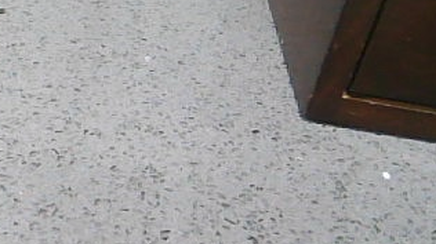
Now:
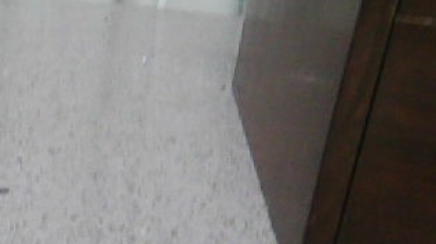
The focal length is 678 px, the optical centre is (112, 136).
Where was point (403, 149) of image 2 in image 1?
out of view
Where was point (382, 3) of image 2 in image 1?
out of view
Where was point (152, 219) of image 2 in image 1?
[158, 48]
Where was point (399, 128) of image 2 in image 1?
out of view
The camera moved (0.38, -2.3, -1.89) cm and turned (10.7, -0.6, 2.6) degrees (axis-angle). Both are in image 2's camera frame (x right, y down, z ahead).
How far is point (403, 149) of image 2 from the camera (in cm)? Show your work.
In image 1: out of view, so can't triangulate
Depth by eye: about 25.5 cm
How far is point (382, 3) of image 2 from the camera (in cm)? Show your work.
In image 1: out of view, so can't triangulate
Depth by eye: about 23.5 cm
